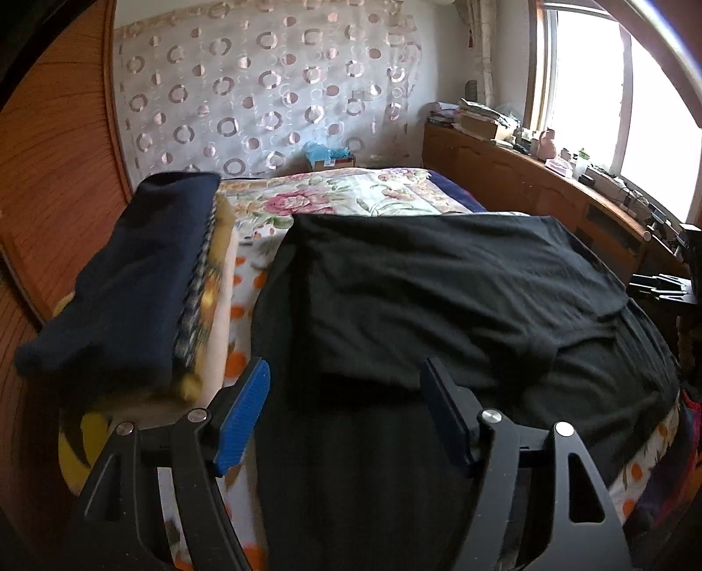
Along the camera's viewing axis, the folded black cotton garment at 439,281 is 26 cm out.
The estimated depth of the surface at 192,393 from the camera is 15 cm.
The distance from the camera to the surface at 528,352 is 18 cm.
The real-world distance between the surface at 492,298 and the surface at 146,227 is approximately 34 cm.
